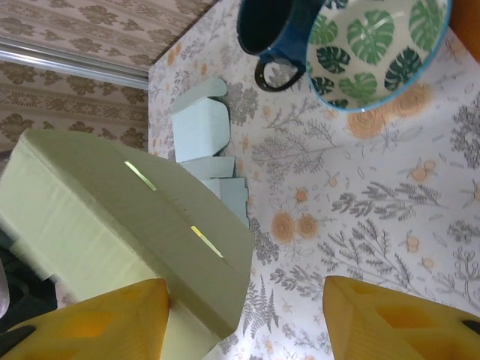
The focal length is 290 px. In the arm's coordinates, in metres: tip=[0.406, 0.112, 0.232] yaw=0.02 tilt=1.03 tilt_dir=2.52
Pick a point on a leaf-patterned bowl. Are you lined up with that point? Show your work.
Leaf-patterned bowl: at (375, 45)
Spot straight below the gripper: (470, 239)
Gap right in the picture ≈ -0.056 m
Gap up in the picture ≈ 0.180 m
Picture right, in the arm's axes = (cos(yaw), sin(yaw)) = (cos(0.02), sin(0.02)) = (1.000, 0.020)
Picture up, in the arm's axes = (-sin(yaw), cos(yaw)) = (-0.020, 1.000)
Move = gap right × picture right + gap up × picture up = -0.056 × (1.000, 0.020) + 0.180 × (-0.020, 1.000) = (-0.060, 0.179) m
Goal = tip + move = (0.406, 0.112) + (-0.060, 0.179) = (0.346, 0.291) m
Distance to move = √((-0.060)² + 0.179²) = 0.189 m
Lined up (within 0.02 m)? 0.189 ≥ 0.02, so no
